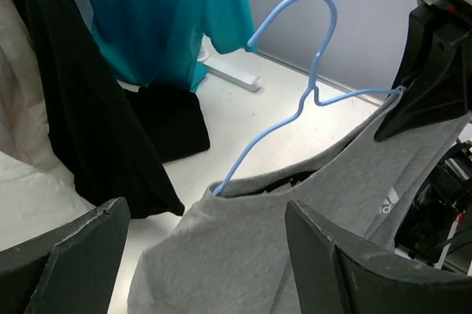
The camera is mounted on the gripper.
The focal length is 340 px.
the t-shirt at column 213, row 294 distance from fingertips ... 0.25 m.
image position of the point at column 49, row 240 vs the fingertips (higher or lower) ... Lower.
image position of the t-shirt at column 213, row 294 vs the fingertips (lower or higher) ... Lower.
